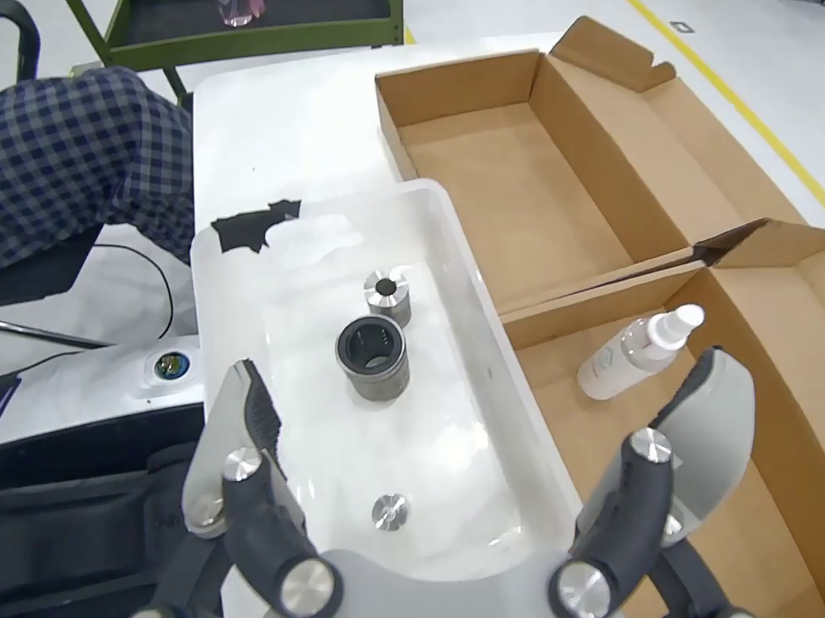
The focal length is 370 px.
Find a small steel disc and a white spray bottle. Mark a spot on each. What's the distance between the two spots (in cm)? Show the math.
Small steel disc: at (388, 511), depth ≈ 25.3 cm
White spray bottle: at (633, 353), depth ≈ 25.1 cm
Gap in the image plane ≈ 20.1 cm
Depth gap = 25.3 - 25.1 = 0.2 cm
Distance = sqrt(gap in the image plane^2 + depth gap^2) = sqrt(20.1^2 + 0.2^2) = 20.1 cm
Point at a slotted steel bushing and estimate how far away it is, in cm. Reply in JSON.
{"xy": [388, 297], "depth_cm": 30.9}
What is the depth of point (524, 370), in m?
0.341
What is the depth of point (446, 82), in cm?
42.5
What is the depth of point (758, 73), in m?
1.596
